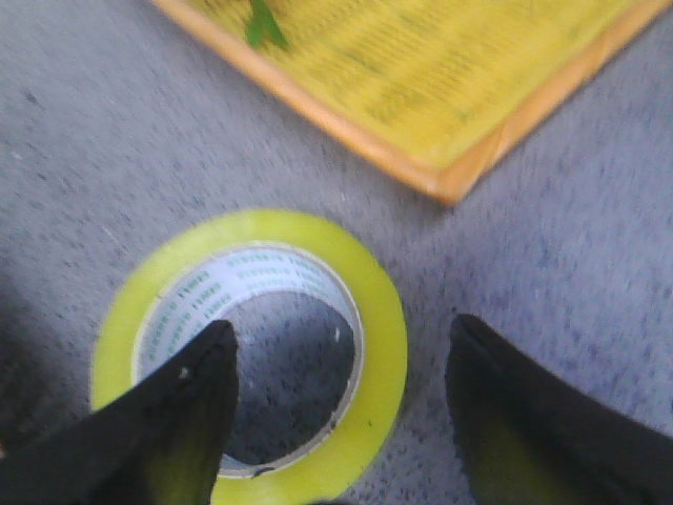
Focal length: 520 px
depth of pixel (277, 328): 23.2 centimeters
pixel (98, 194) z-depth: 27.4 centimeters
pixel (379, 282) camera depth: 18.7 centimeters
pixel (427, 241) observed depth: 24.4 centimeters
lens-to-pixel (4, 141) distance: 29.6 centimeters
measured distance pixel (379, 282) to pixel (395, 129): 10.1 centimeters
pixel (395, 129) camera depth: 26.0 centimeters
